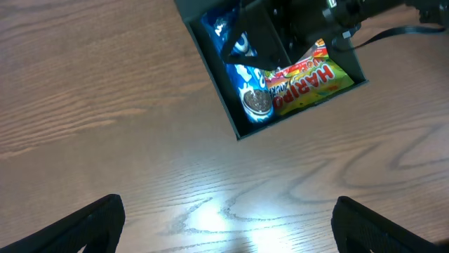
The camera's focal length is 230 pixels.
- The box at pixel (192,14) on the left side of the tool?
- Yes
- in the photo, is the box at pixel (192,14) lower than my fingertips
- No
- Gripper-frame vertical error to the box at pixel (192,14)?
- Up: 7.3 centimeters
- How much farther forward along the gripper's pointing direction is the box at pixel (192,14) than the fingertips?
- 28.4 centimeters
